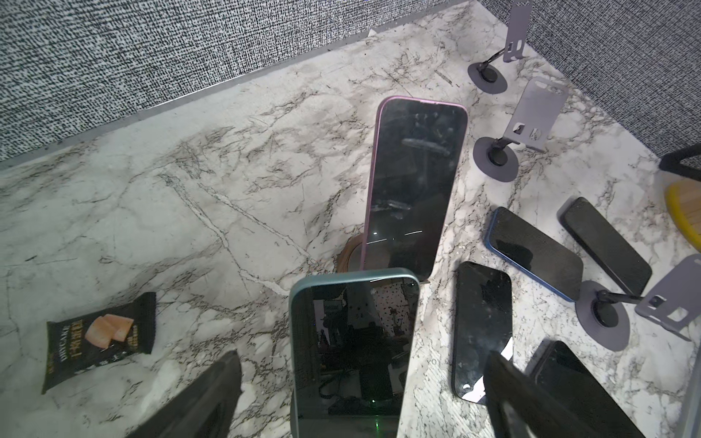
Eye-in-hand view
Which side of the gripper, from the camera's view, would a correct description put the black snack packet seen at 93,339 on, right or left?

left

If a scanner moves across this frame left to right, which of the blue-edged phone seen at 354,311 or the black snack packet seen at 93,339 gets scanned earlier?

the black snack packet

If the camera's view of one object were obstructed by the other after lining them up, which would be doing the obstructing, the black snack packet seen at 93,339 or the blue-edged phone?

the blue-edged phone

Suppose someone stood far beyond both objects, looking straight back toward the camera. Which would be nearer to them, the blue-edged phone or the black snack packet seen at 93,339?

the black snack packet

